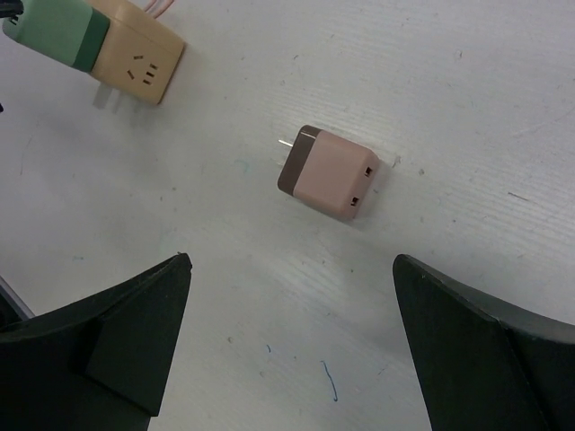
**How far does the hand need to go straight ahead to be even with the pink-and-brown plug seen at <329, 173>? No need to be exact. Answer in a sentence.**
Counting only the direction the gripper points, the pink-and-brown plug seen at <329, 173> is ahead of the jaw tips by 6 cm.

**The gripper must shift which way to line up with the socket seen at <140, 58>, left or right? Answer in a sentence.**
Measured against the claw, the socket seen at <140, 58> lies left.

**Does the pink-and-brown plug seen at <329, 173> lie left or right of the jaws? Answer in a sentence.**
To grasp the pink-and-brown plug seen at <329, 173>, the jaws have to slide right.

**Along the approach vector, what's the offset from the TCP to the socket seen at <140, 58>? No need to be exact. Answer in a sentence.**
To be level with the socket seen at <140, 58>, the gripper must still advance 17 cm.

